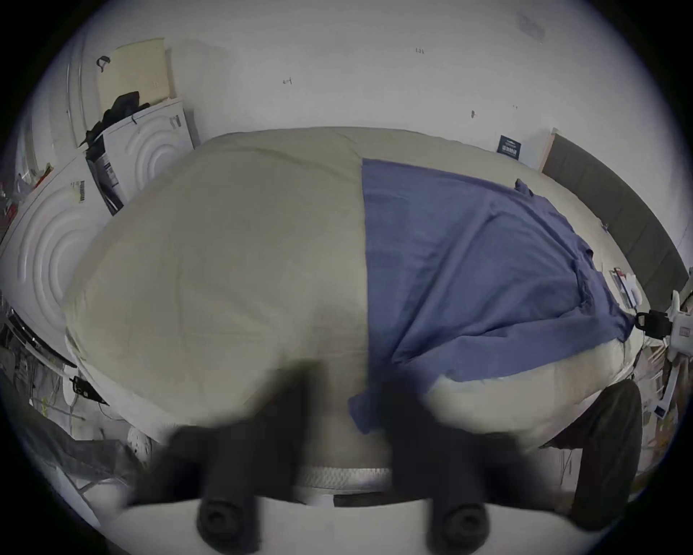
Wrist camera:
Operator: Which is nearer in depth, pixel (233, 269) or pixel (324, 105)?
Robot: pixel (233, 269)
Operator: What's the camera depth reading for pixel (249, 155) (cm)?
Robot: 51 cm
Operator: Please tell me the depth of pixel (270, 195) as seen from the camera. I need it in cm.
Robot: 35 cm
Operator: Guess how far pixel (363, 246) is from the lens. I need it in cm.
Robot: 26 cm
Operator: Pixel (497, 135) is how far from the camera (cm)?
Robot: 78 cm
